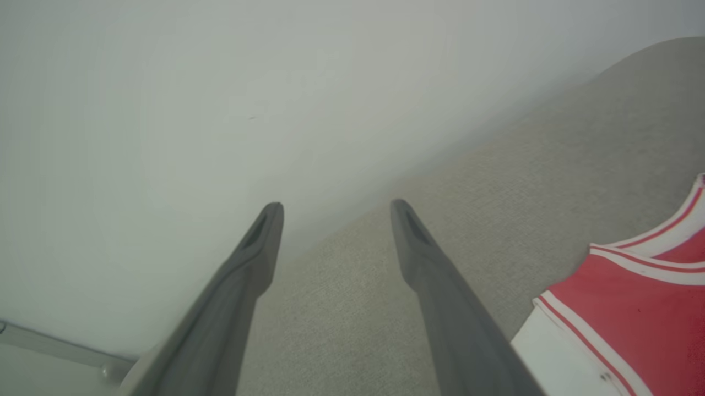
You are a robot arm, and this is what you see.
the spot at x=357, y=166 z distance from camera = 51.3 centimetres.
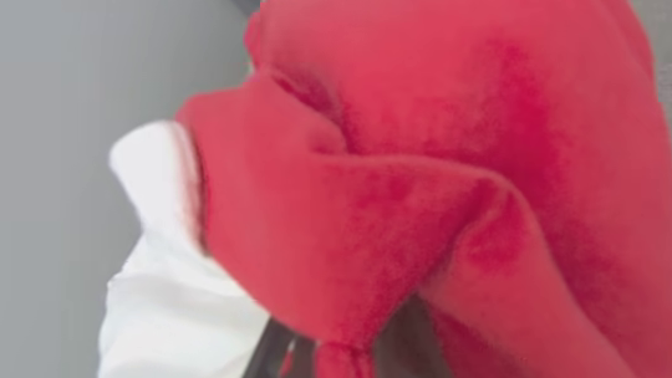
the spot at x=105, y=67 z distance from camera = 49.5 centimetres.
